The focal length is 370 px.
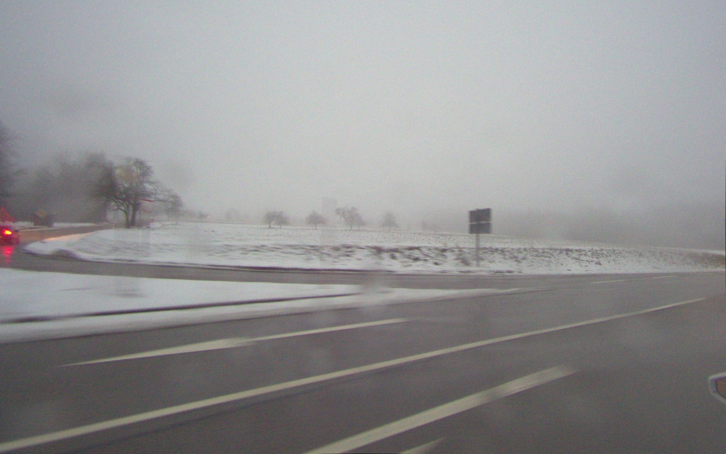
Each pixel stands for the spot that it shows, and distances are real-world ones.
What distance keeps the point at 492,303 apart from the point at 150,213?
17.5 metres

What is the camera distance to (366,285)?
981cm

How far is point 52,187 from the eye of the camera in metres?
30.0

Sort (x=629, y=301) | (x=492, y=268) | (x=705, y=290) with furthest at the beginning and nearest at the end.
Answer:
(x=492, y=268), (x=705, y=290), (x=629, y=301)

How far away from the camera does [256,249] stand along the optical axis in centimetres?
1969

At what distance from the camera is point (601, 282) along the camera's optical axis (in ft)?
44.1

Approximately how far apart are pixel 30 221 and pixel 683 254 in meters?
54.8

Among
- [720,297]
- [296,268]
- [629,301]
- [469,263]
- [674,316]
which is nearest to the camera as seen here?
[674,316]

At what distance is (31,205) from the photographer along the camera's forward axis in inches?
1154

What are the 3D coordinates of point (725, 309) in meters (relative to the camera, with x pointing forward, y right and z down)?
(8.73, 8.43, 1.79)

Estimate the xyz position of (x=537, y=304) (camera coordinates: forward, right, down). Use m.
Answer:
(8.93, 4.11, 1.71)

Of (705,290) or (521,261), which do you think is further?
(521,261)

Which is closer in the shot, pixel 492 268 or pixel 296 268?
pixel 296 268

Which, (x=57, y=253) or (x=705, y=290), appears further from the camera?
(x=57, y=253)

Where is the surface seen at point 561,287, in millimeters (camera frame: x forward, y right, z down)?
(12013, 6316, 1786)

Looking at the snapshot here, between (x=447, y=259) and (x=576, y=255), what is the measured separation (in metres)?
11.8

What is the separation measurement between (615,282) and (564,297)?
17.4ft

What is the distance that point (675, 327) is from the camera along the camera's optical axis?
6.89 m

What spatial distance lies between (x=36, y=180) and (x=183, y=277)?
2928cm

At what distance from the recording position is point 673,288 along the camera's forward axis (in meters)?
11.6

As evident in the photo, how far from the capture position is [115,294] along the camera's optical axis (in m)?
7.23

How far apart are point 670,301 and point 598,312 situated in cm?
352

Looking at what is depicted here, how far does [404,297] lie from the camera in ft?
30.0
